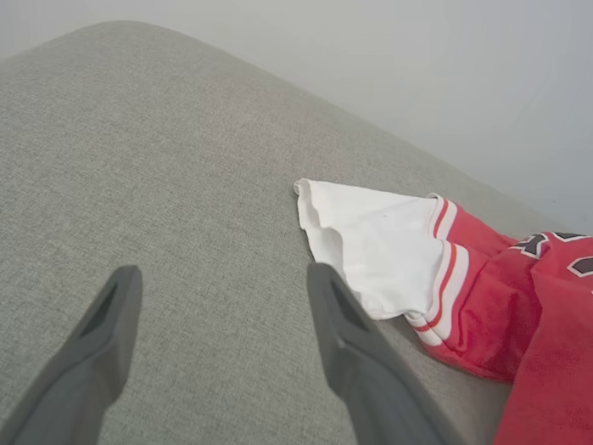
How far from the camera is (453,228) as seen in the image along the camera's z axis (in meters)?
0.333

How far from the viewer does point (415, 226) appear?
0.318 m

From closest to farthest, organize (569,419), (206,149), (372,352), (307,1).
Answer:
(372,352), (569,419), (206,149), (307,1)

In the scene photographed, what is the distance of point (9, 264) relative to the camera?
0.191 m

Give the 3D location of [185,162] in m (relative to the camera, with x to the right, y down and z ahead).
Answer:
(-0.079, -0.042, 0.289)

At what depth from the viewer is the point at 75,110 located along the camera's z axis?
28.4 centimetres

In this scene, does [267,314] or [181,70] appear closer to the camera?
[267,314]

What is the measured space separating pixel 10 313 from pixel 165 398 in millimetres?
83

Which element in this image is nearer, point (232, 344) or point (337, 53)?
point (232, 344)

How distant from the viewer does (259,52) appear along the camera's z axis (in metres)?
0.696

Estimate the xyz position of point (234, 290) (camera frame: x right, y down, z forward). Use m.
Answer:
(-0.036, 0.039, 0.238)

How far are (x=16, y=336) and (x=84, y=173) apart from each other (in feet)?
0.362

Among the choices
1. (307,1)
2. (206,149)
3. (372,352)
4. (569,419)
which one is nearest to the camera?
(372,352)

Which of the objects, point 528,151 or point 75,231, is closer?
point 75,231

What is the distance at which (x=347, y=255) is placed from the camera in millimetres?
271

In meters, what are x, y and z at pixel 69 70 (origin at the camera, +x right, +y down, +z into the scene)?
(-0.190, -0.128, 0.323)

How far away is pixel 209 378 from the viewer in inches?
8.02

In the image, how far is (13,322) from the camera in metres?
0.177

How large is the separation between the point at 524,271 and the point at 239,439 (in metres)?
0.191

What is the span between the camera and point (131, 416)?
0.593ft

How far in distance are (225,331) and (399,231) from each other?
145 millimetres

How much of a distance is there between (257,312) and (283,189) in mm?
107

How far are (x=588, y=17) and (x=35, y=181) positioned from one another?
0.706 m
